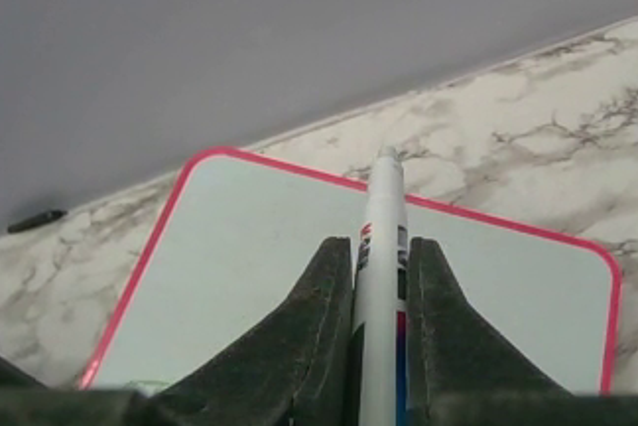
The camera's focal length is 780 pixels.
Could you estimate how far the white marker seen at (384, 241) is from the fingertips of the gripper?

0.2in

